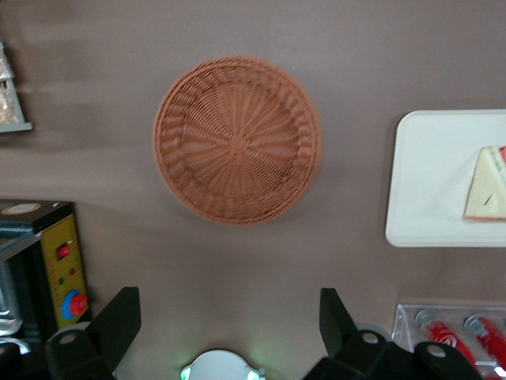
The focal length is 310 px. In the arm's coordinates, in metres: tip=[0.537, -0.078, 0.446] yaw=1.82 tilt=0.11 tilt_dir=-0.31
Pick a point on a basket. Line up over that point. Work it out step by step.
Basket: at (237, 138)
Where the gripper would land: (260, 162)
Error right in the image ~ -0.042 m
Error up in the image ~ 0.045 m
Image right, in the arm's axes = (cos(yaw), sin(yaw)) = (cos(1.82), sin(1.82)) = (-0.247, 0.969)
Image up, in the arm's axes = (-sin(yaw), cos(yaw)) = (-0.969, -0.247)
Move = error right * image right + error up * image up = -0.042 * (-0.247, 0.969) + 0.045 * (-0.969, -0.247) = (-0.033, -0.052) m
Goal = tip + move = (0.537, -0.078) + (-0.033, -0.052) = (0.504, -0.130) m
Length of the move = sqrt((-0.033)**2 + (-0.052)**2) = 0.062 m
Lined up before moving (within 0.02 m)? 0.062 >= 0.02, so no
